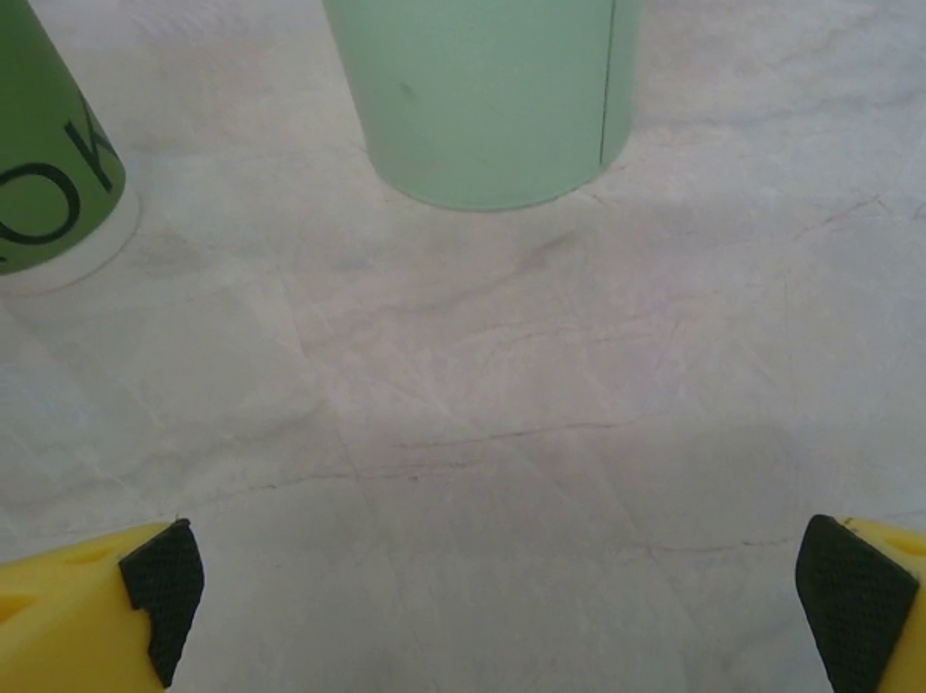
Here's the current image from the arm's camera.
left or right from the gripper to the takeout coffee cup at (47, 151): Left
gripper aim correction toward the pale-green holder at (481, 73): Left: 0.4 centimetres, up: 6.0 centimetres
in-hand camera vertical offset from the tool axis to the takeout coffee cup at (47, 151): Up: 3.8 centimetres
